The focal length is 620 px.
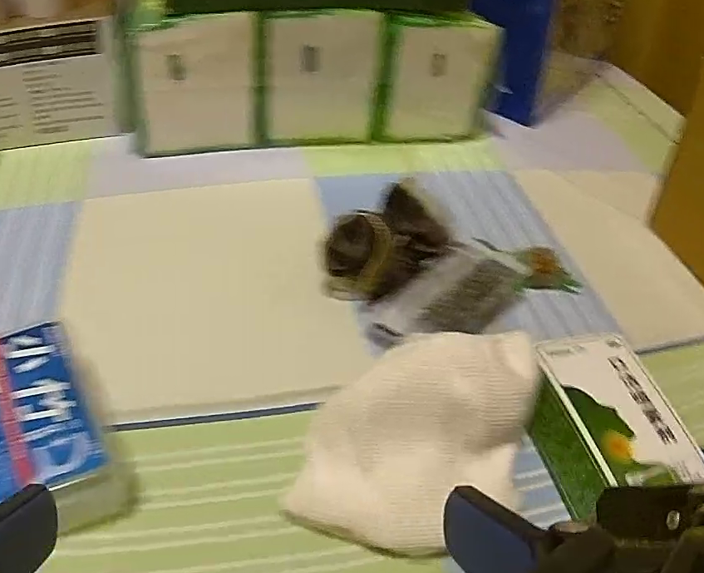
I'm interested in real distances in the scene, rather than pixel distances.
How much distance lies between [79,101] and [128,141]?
46 millimetres

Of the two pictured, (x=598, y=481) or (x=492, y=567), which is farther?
(x=598, y=481)

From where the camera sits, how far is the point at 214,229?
34.3cm

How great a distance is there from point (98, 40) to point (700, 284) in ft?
1.391

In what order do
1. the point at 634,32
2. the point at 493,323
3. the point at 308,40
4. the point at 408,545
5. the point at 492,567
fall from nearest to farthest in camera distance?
the point at 492,567 → the point at 408,545 → the point at 493,323 → the point at 308,40 → the point at 634,32

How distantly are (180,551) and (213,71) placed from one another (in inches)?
11.31

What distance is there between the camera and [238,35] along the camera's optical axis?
1.176ft

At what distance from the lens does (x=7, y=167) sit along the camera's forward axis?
373 mm

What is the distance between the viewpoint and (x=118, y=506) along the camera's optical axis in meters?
0.207

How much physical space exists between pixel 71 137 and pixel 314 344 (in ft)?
0.822

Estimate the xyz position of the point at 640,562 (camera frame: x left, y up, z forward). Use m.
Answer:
(-0.048, -0.042, 0.084)

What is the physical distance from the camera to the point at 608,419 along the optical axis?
235mm

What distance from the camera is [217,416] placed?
25.0 cm

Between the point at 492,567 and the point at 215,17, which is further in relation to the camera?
the point at 215,17

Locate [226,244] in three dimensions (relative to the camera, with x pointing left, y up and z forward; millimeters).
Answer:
(68, 24, 336)

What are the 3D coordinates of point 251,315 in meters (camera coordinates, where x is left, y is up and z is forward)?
(0.048, -0.014, 0.296)

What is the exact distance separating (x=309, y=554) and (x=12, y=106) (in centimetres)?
35.1

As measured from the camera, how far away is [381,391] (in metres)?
0.218

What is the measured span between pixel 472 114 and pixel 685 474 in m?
0.307

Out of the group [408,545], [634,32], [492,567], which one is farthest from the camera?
[634,32]

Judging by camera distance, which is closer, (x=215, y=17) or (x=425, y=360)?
(x=425, y=360)

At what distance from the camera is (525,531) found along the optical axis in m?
0.105

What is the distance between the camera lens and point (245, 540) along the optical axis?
0.209 meters
